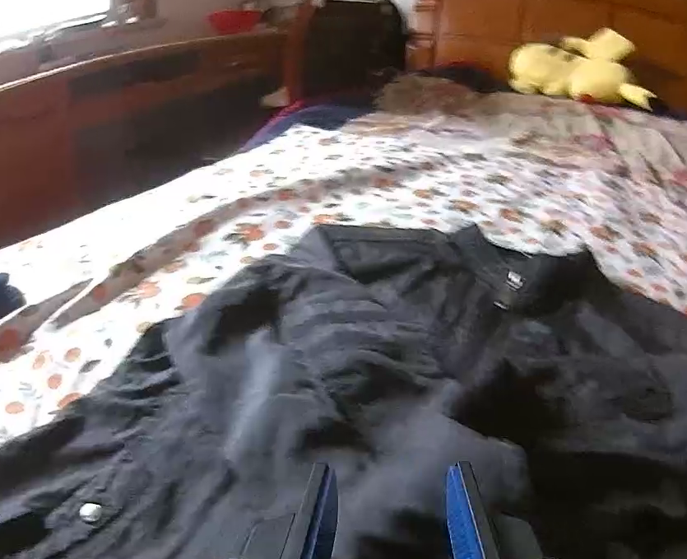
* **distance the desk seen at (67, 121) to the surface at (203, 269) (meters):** 0.952
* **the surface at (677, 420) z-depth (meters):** 0.309
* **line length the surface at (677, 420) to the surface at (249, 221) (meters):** 0.550
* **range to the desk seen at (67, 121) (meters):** 1.183
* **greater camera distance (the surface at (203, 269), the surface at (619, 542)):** surface at (203, 269)
